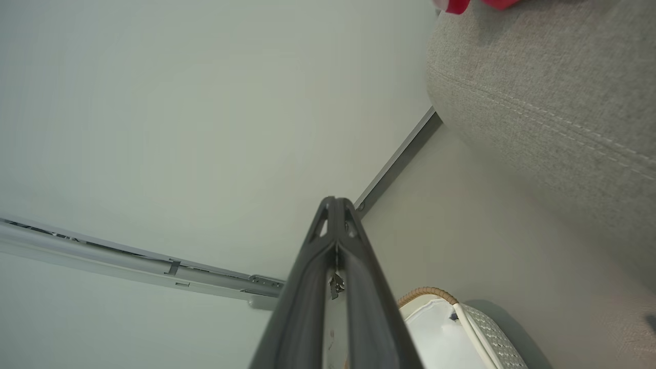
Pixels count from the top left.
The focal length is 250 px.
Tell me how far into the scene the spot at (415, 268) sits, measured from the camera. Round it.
Depth: 61 centimeters.
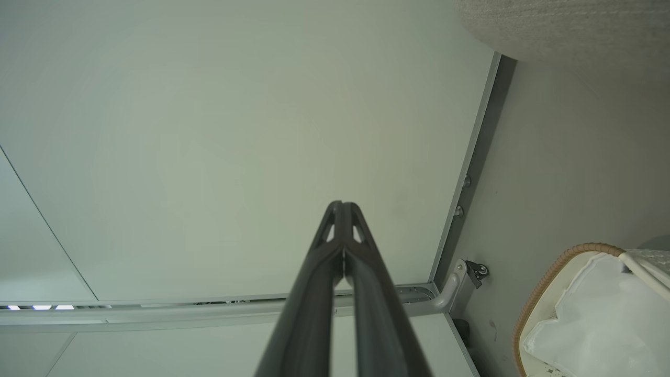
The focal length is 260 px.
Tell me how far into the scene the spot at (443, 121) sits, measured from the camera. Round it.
Depth: 64 centimeters.
